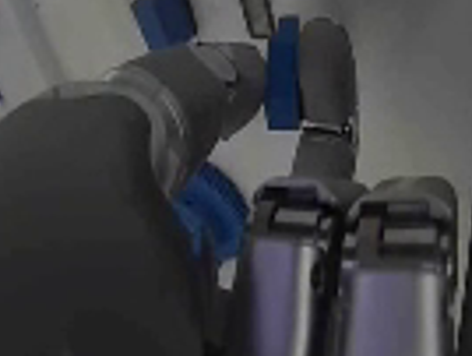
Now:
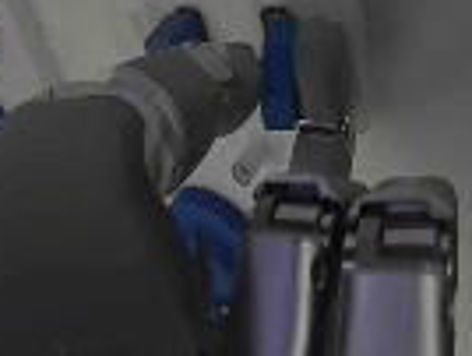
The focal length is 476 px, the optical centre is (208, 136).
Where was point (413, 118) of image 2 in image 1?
[376, 65]
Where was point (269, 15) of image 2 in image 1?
out of view
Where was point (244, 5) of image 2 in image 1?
out of view
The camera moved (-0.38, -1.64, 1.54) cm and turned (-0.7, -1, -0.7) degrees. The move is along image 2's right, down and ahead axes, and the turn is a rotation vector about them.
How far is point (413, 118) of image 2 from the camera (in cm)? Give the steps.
In image 1: (376, 65)
Lens distortion: too large to triangulate
Estimated depth: about 14.3 cm
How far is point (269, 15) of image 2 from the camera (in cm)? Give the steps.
In image 1: out of view, so can't triangulate
Estimated depth: about 14.3 cm
